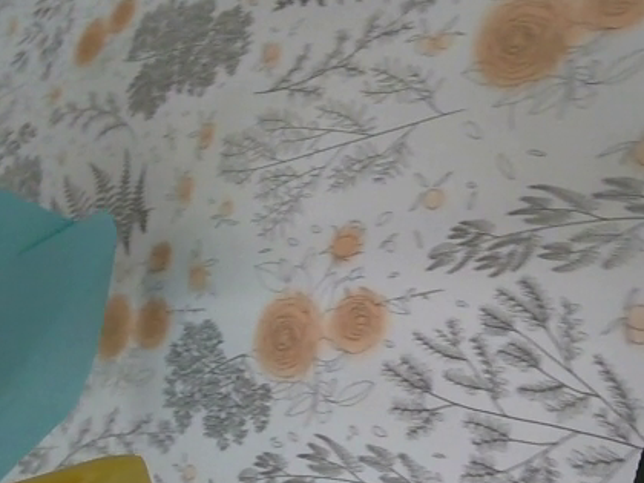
> What's the depth to the paper plane seen at column 19, row 328?
(A) 54 cm (B) 27 cm (C) 38 cm (D) 19 cm
(B) 27 cm
> Any idea how far pixel column 55, row 275 is from the paper plane seen at column 19, row 328? (Unit: centimeters) Roughly is fine.
3 cm
> Give the depth of pixel column 49, row 204 relative to the camera.
(A) 84 cm (B) 47 cm (C) 148 cm (D) 27 cm
(B) 47 cm
> Is pixel column 638, row 425 more than 39 cm from where the picture was taken?
(A) Yes (B) No
(B) No
> Depth-wise, pixel column 347, row 170 or pixel column 574, row 356: which comes first?
(A) pixel column 347, row 170 (B) pixel column 574, row 356
(B) pixel column 574, row 356
